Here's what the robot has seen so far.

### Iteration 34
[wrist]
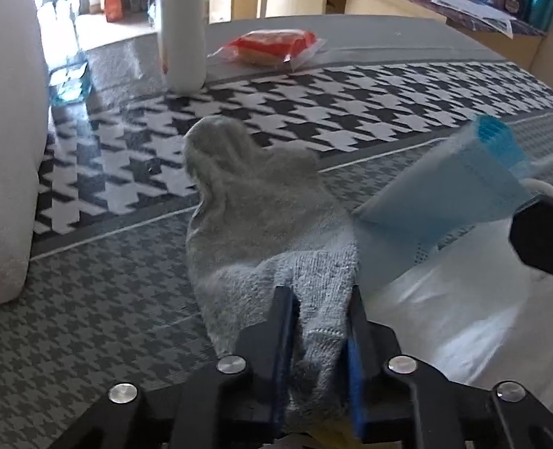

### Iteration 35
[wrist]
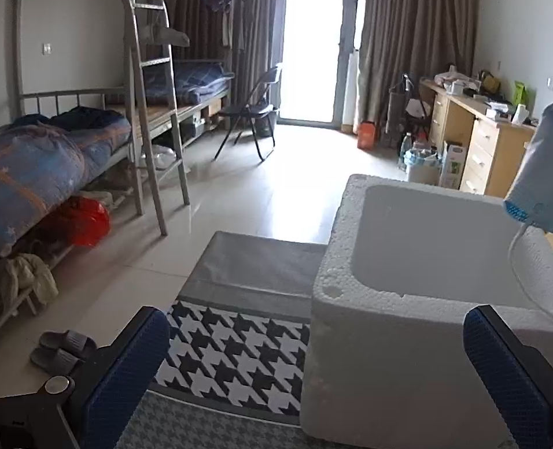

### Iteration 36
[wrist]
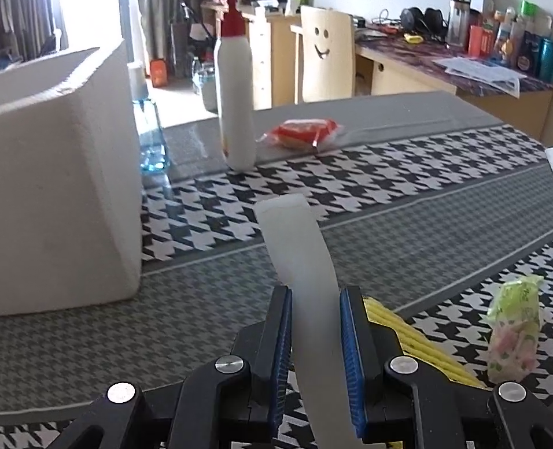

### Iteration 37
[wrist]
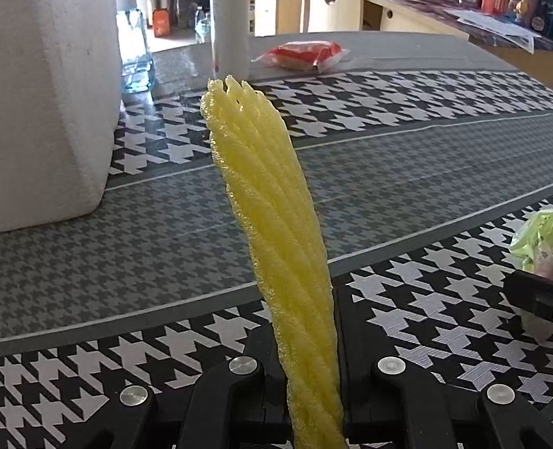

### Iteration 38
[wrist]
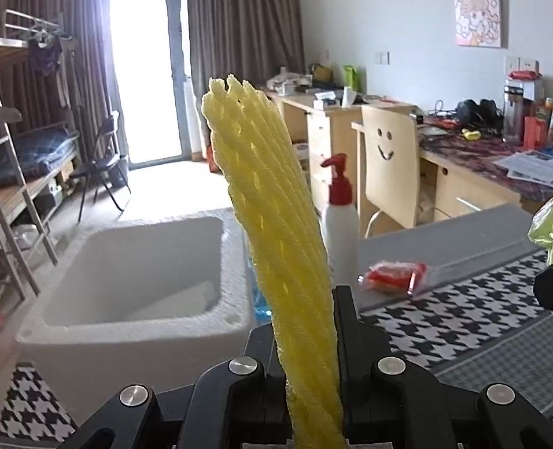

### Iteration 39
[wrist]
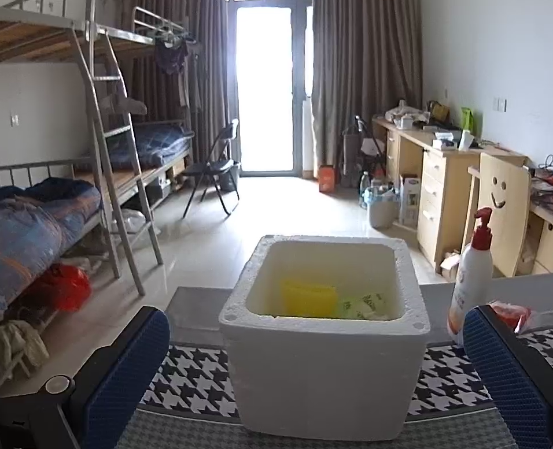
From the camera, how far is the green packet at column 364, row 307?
The distance from the camera to the green packet at column 364, row 307 is 14.6 in.
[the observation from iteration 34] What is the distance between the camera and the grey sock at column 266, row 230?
The estimated depth of the grey sock at column 266, row 230 from the camera is 6.2 in.
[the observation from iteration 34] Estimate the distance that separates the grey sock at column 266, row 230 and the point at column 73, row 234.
Straight-line distance, the grey sock at column 266, row 230 to the point at column 73, row 234: 4.0 in.
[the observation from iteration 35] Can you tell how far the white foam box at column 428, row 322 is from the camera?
Looking through the camera, the white foam box at column 428, row 322 is about 6.3 in away.
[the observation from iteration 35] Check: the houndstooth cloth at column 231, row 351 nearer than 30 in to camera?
Yes
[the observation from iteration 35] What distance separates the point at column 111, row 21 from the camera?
The camera sees the point at column 111, row 21 at a depth of 103.4 in.
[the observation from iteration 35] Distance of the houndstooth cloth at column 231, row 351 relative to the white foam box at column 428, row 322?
The white foam box at column 428, row 322 and the houndstooth cloth at column 231, row 351 are 8.9 in apart.
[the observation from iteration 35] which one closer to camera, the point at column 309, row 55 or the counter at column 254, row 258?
Depth-wise, of the point at column 309, row 55 and the counter at column 254, row 258, the nearer is the counter at column 254, row 258.
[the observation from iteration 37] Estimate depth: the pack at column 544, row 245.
The distance from the camera to the pack at column 544, row 245 is 5.8 in.
